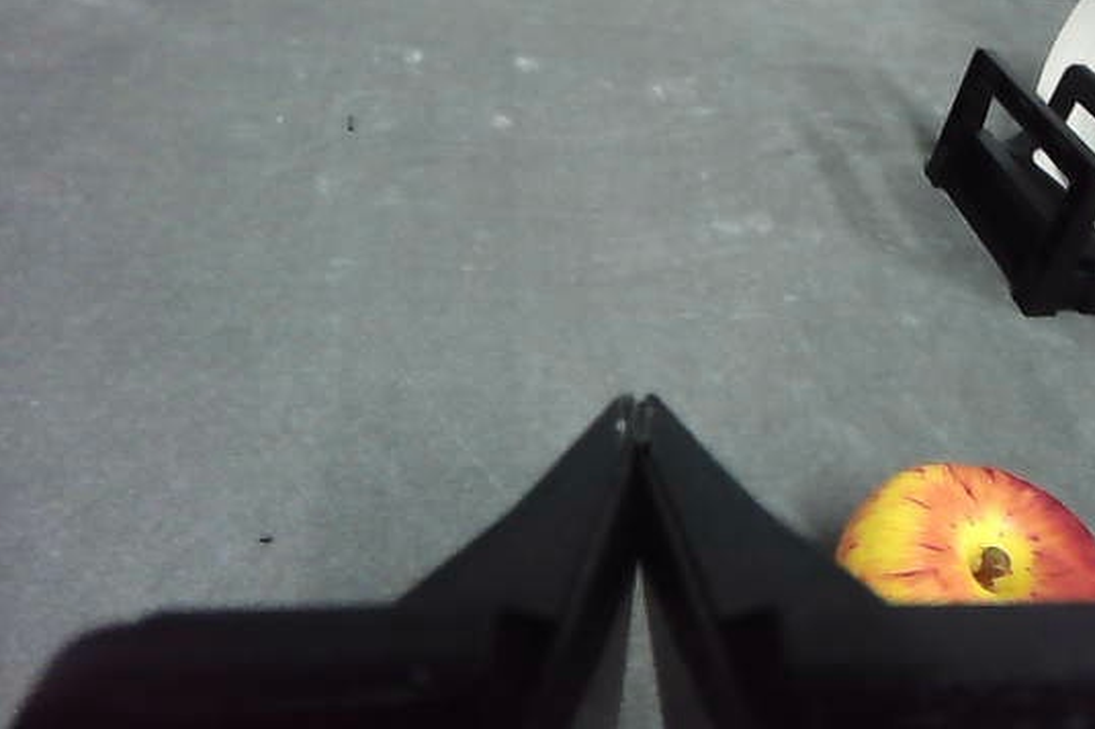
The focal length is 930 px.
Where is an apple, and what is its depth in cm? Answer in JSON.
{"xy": [975, 537], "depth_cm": 24.6}
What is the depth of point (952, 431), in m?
0.365
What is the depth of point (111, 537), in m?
0.279
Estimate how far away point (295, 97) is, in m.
0.489
